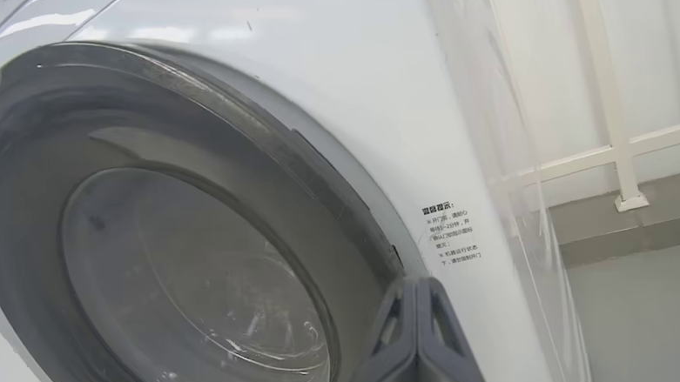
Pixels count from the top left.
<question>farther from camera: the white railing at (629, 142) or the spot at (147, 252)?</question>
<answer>It would be the white railing at (629, 142).</answer>
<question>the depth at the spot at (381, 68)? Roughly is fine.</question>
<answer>Its depth is about 0.26 meters.</answer>
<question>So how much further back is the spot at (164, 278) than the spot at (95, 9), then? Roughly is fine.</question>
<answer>The spot at (164, 278) is farther by 0.12 meters.</answer>
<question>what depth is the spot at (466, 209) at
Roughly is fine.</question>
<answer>0.27 meters, roughly.</answer>
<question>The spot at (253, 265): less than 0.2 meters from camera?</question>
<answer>no</answer>
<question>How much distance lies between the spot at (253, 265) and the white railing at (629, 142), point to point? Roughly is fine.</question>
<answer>Looks like 0.89 meters.</answer>
